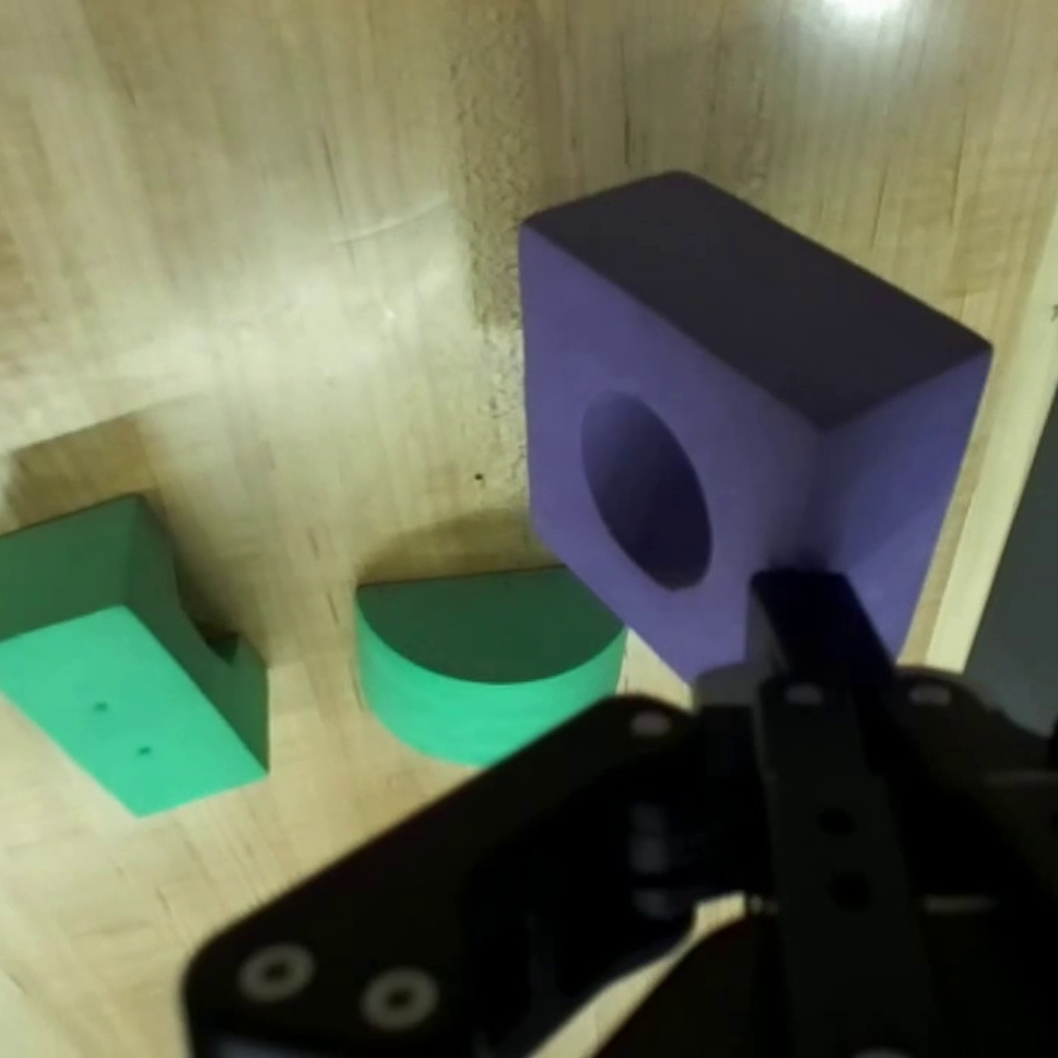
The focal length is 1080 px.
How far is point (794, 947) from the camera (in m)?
0.079
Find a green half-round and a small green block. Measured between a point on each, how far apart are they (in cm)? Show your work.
Green half-round: pixel (491, 648), depth ≈ 28.6 cm
Small green block: pixel (146, 695), depth ≈ 25.5 cm
Offset across the image ≈ 7.8 cm
Depth offset = 28.6 − 25.5 = 3.1 cm
Straight-line distance = √(offset across the image² + depth offset²) = √(7.8² + 3.1²) = 8.4 cm
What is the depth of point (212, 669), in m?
0.271
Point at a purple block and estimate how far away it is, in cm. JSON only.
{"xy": [753, 387], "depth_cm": 15.5}
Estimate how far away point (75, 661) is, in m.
0.241
